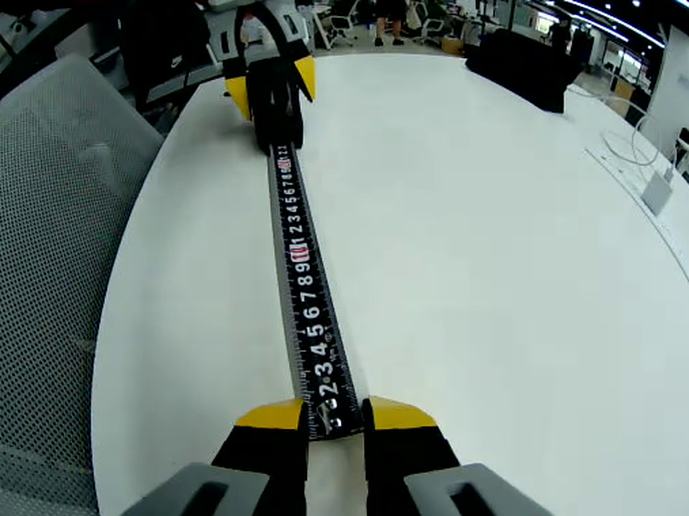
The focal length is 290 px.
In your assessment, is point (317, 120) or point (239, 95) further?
point (317, 120)

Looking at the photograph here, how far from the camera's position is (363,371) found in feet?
0.444

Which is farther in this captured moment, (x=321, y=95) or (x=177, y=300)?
(x=321, y=95)

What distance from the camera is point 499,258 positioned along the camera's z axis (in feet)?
0.578

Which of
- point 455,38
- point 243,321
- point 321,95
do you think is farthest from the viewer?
point 455,38

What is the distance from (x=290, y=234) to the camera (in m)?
0.179

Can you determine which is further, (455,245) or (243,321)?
(455,245)

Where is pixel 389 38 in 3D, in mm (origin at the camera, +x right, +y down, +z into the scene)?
(794, -3608, 3701)

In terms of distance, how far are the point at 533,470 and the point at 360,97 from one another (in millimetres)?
419

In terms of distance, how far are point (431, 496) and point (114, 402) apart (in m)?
0.175

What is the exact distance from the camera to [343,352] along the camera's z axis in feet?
0.429

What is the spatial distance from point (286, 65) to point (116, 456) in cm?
32.5

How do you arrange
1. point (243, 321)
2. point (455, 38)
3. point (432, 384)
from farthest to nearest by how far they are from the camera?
1. point (455, 38)
2. point (243, 321)
3. point (432, 384)

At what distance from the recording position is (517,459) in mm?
99

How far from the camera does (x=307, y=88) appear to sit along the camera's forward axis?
0.822ft

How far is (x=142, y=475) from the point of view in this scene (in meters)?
0.091

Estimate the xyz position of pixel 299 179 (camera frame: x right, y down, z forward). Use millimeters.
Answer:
(-34, -61, 215)

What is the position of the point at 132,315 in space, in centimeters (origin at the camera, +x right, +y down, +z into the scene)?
(-14.2, 3.8, 15.3)

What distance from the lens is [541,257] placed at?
0.177 m

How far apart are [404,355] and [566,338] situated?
0.361 feet

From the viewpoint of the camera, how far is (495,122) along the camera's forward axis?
0.310 metres

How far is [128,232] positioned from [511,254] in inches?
12.14

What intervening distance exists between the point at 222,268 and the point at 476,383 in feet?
0.546
